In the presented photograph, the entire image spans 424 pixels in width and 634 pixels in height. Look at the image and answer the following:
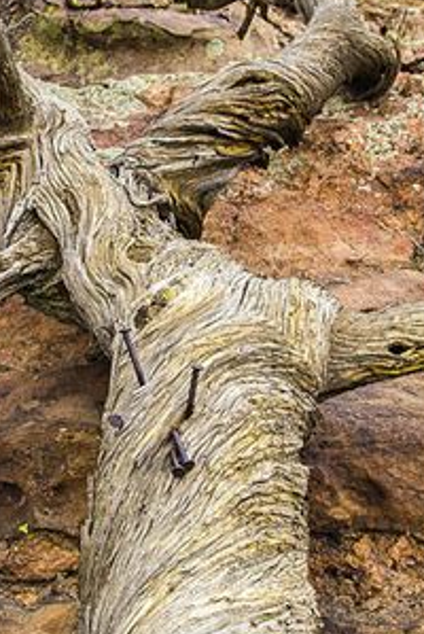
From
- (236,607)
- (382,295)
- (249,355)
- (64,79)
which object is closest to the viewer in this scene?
(236,607)

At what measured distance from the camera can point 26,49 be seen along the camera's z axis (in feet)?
40.8

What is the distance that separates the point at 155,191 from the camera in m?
6.54

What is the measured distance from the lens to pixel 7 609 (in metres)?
5.07

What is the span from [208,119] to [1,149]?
1.54m

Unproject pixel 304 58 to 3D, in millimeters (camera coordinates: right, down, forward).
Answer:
(737, -2074, 7970)

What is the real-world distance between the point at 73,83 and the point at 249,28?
2808 mm

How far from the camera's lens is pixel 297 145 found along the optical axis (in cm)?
852

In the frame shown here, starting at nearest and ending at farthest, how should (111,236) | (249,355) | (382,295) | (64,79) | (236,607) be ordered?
(236,607), (249,355), (111,236), (382,295), (64,79)

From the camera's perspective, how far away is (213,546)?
364 centimetres

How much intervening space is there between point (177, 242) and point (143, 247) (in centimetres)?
19

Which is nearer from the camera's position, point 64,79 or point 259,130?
point 259,130

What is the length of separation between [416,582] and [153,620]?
210cm

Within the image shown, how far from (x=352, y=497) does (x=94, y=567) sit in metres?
1.76

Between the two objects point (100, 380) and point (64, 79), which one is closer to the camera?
point (100, 380)

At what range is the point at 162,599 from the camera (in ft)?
11.5

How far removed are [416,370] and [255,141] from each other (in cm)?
307

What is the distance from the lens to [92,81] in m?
10.9

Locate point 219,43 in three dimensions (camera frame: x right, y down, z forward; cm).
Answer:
(9, -334, 1207)

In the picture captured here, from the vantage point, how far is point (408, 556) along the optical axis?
5.21 meters

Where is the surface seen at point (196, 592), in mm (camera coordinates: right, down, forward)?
(-58, 927, 3459)

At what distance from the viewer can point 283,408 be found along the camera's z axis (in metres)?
4.34
